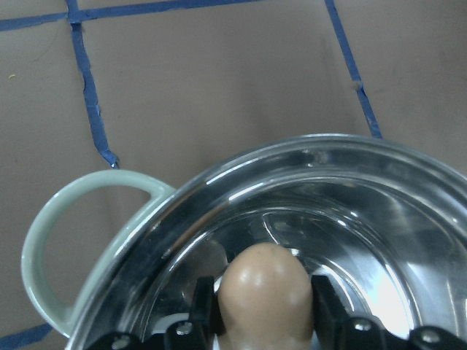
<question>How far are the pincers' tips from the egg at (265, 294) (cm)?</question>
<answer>2.8</answer>
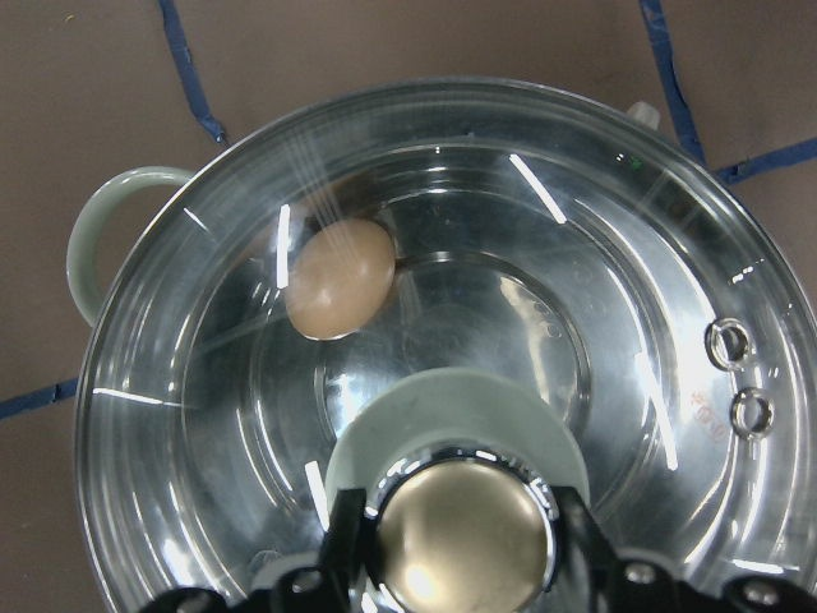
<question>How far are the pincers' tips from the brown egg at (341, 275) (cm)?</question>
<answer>12.4</answer>
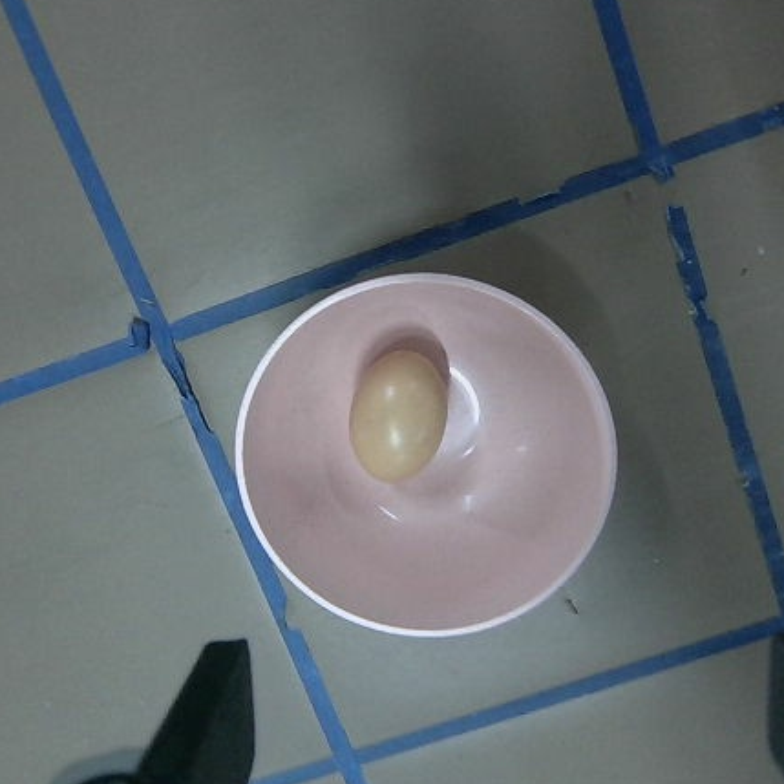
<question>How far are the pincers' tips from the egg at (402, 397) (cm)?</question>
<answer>21.1</answer>
